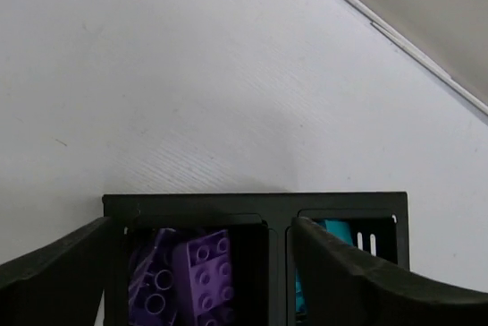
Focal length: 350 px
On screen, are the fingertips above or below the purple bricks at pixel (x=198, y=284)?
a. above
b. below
a
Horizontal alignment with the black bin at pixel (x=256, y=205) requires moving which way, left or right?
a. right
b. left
a
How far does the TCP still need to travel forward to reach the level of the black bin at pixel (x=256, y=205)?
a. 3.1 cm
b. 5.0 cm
a
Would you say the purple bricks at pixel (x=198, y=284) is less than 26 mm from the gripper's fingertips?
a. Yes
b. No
b
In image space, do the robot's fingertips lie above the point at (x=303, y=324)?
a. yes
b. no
a
